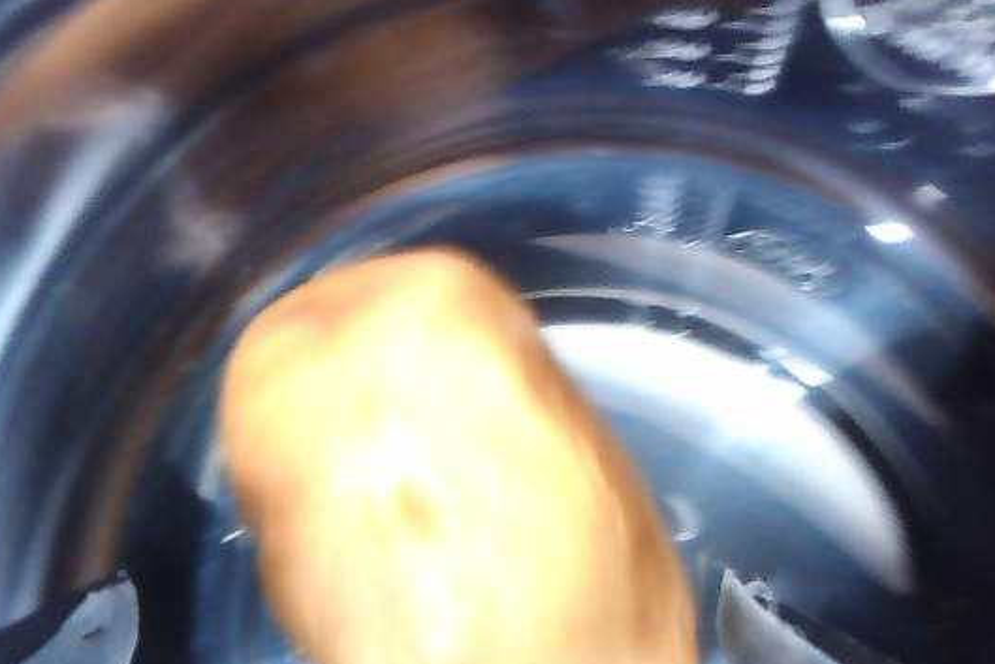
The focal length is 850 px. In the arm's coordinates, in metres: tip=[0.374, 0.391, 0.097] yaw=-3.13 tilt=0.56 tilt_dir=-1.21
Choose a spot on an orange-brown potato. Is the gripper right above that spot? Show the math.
Orange-brown potato: at (450, 552)
Where the gripper would land: (444, 597)
Gap right in the picture ≈ 0.010 m
Gap up in the picture ≈ 0.007 m
Picture right, in the arm's axes = (cos(yaw), sin(yaw)) = (cos(-3.13), sin(-3.13)) = (-1.000, -0.012)
Picture up, in the arm's axes = (-sin(yaw), cos(yaw)) = (0.012, -1.000)
Move = gap right × picture right + gap up × picture up = 0.010 × (-1.000, -0.012) + 0.007 × (0.012, -1.000) = (-0.010, -0.007) m
Target = tip + move = (0.374, 0.391) + (-0.010, -0.007) = (0.364, 0.384) m
Length of the move = √((-0.010)² + (-0.007)²) = 0.012 m
Lined up (within 0.02 m)? 0.012 < 0.02, so yes
